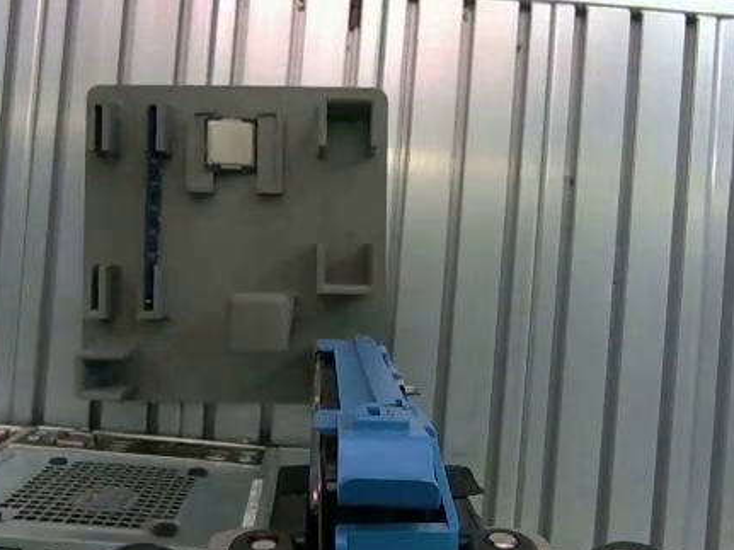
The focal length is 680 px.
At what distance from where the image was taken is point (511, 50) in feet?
1.565

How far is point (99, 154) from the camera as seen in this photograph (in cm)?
44.8

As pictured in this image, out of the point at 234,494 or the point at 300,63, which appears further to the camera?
the point at 300,63

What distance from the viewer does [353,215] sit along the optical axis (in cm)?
46.3

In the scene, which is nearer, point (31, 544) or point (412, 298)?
point (31, 544)

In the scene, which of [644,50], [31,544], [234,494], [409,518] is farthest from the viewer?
[644,50]

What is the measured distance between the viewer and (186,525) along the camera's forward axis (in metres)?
0.324

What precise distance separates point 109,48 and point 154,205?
119mm

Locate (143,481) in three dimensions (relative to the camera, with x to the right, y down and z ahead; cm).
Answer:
(-12.4, 11.5, 37.5)

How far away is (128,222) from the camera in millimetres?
452

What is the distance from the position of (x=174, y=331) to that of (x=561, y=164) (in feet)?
0.963

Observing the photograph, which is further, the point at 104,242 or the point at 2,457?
the point at 104,242

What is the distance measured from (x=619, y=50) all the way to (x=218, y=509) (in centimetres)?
40.2

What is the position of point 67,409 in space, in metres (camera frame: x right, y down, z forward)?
(-0.209, 0.094, 0.463)

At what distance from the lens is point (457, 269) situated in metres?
0.480

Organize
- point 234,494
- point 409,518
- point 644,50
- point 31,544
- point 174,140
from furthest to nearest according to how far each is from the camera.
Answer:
point 644,50
point 174,140
point 234,494
point 31,544
point 409,518

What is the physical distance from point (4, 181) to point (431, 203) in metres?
0.303

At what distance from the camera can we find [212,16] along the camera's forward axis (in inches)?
18.21

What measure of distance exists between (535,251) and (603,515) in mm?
191

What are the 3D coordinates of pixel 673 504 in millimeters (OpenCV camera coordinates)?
(215, 161, 495)

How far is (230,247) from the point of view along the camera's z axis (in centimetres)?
45.8

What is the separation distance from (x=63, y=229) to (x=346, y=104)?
0.215 m

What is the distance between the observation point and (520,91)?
48.3cm
